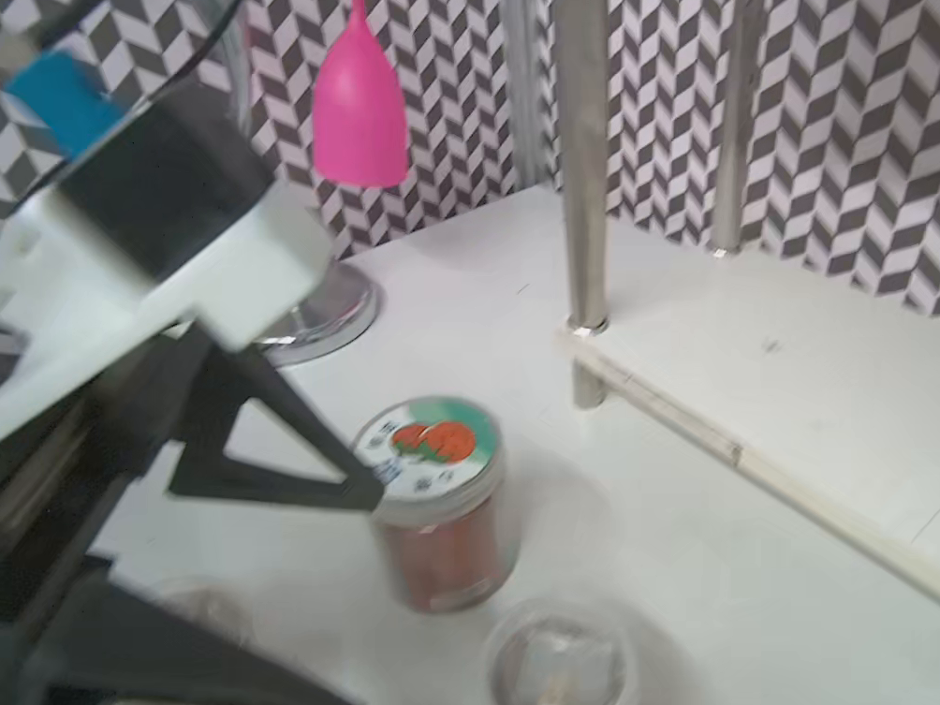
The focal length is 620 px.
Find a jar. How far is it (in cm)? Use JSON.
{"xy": [432, 445], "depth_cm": 32.8}
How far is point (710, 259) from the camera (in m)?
0.50
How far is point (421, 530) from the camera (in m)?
0.32
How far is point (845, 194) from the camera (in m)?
0.53
